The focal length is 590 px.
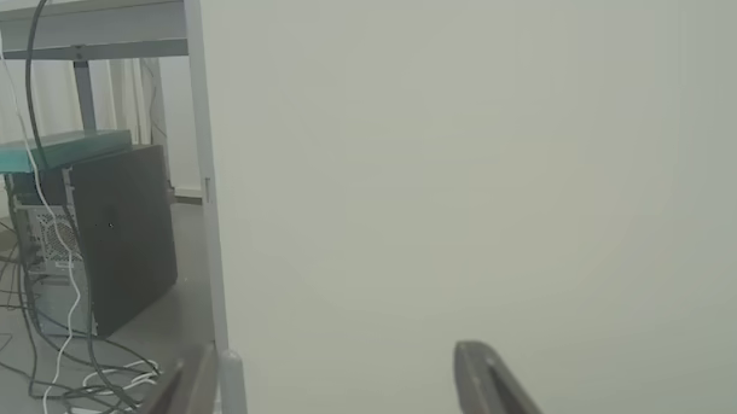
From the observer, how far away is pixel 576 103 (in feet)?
2.022

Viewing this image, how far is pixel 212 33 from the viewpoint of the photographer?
788 millimetres

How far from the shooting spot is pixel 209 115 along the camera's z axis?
81.2 cm

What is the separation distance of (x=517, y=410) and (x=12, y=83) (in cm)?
291.4

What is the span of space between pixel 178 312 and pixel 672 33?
1.556 metres

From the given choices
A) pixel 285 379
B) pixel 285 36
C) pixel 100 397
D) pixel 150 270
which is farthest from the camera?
pixel 150 270

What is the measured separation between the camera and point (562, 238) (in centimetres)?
64.3

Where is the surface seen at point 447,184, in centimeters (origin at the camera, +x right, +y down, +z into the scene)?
(8.9, -2.4, 68.7)

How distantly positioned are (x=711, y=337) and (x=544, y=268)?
178 mm

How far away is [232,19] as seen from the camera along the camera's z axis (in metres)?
0.771

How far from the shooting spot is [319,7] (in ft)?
2.353

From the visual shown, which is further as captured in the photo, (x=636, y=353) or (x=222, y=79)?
(x=222, y=79)

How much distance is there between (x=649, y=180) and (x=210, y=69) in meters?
0.536

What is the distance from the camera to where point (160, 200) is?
1.919 meters

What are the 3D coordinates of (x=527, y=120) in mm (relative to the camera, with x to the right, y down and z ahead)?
(163, -87, 639)

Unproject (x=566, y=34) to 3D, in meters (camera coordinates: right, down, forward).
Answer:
(0.189, -0.163, 0.612)

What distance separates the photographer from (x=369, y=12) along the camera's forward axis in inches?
27.26

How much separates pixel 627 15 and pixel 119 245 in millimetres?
1433

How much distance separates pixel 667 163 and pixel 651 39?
114mm

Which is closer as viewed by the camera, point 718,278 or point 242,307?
point 718,278

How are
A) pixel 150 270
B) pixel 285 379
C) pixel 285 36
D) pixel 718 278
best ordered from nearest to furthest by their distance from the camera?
pixel 718 278, pixel 285 36, pixel 285 379, pixel 150 270

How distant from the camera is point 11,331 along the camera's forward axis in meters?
1.610

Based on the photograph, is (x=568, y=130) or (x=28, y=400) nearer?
(x=568, y=130)
